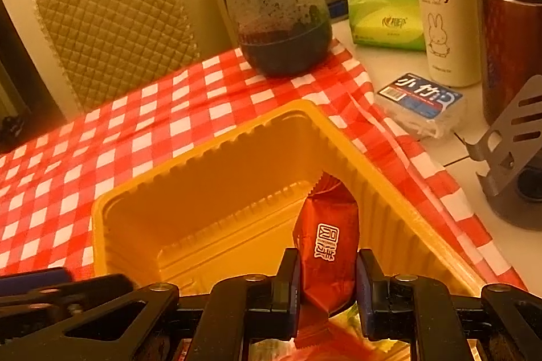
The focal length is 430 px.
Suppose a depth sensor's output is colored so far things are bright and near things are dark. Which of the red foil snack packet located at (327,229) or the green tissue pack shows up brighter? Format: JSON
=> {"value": "the green tissue pack"}
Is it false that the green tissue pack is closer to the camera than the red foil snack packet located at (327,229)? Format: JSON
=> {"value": "yes"}
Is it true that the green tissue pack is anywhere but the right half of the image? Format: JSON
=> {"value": "no"}
